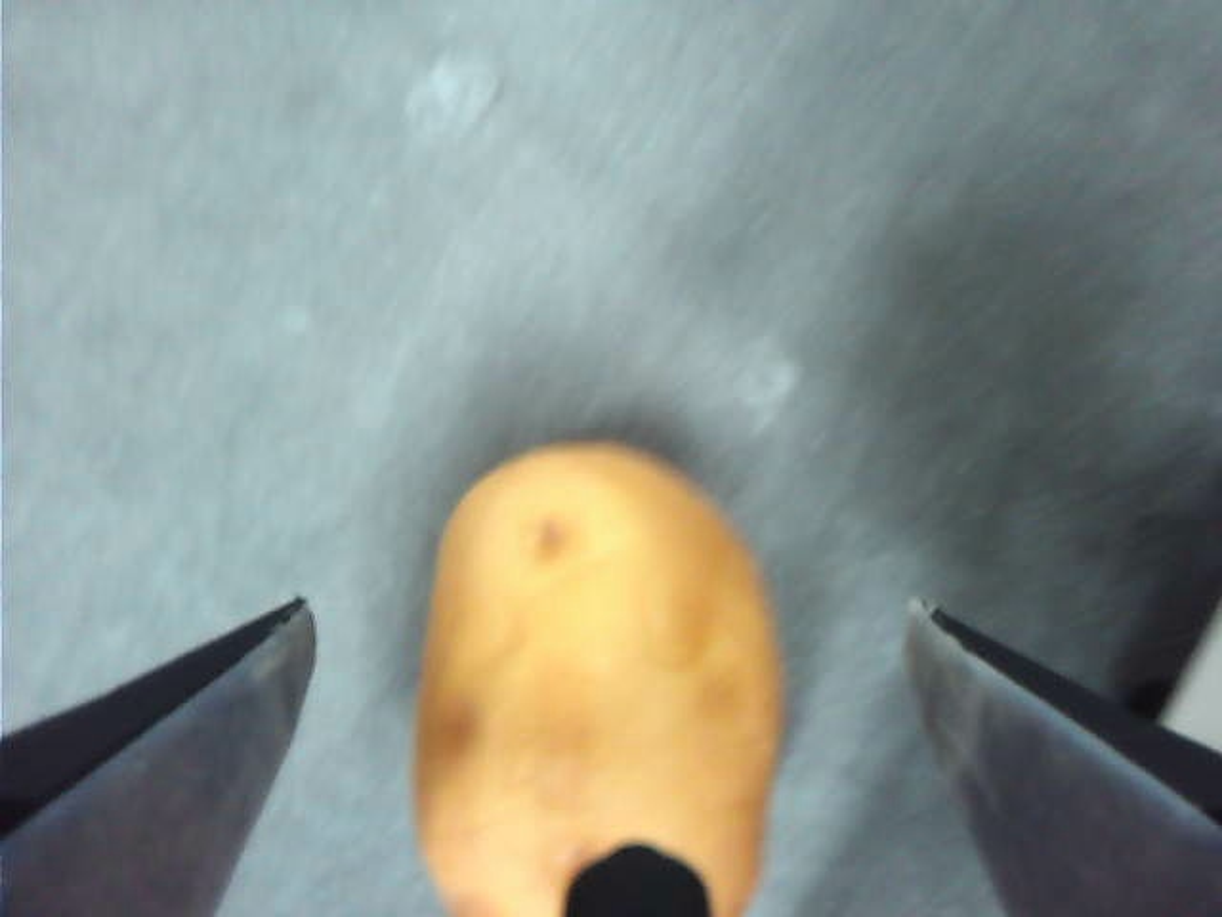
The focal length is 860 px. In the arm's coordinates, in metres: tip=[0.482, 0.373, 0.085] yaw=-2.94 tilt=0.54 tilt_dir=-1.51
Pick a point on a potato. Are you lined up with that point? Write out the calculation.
Potato: at (600, 715)
Where the gripper would land: (633, 662)
Error right in the image ≈ -0.005 m
Error up in the image ≈ -0.007 m
Image right, in the arm's axes = (cos(yaw), sin(yaw)) = (cos(-2.94), sin(-2.94)) = (-0.980, -0.200)
Image up, in the arm's axes = (-sin(yaw), cos(yaw)) = (0.200, -0.980)
Move = error right × image right + error up × image up = -0.005 × (-0.980, -0.200) + (-0.007) × (0.200, -0.980) = (0.003, 0.008) m
Goal = tip + move = (0.482, 0.373) + (0.003, 0.008) = (0.485, 0.381) m
Distance to move = √(0.003² + 0.008²) = 0.009 m
Lined up (within 0.02 m)? 0.009 < 0.02, so yes
